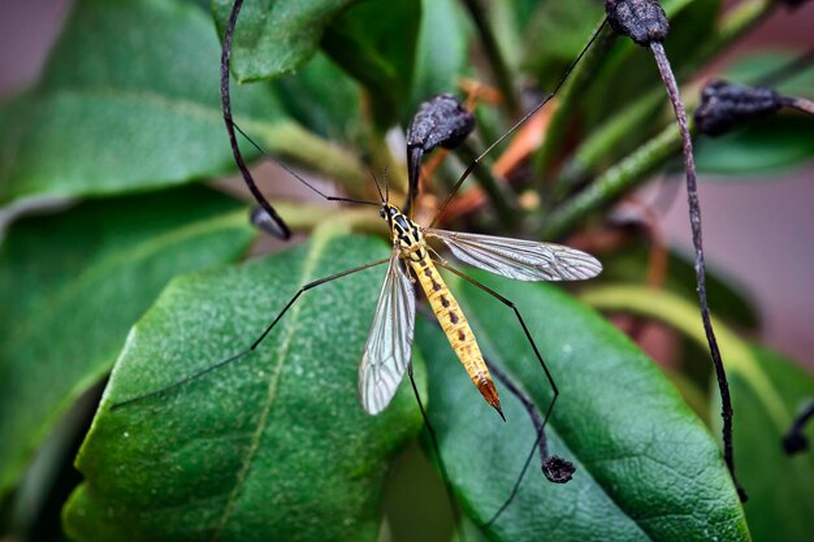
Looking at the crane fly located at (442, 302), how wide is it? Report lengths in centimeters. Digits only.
2.0
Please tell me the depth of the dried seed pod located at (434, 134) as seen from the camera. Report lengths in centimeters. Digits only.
10.8
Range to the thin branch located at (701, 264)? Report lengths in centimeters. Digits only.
9.9
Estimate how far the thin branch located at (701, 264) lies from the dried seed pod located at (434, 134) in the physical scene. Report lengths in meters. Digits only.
0.022
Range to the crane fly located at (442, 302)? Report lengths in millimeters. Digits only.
113
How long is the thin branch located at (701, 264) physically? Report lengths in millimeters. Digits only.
33
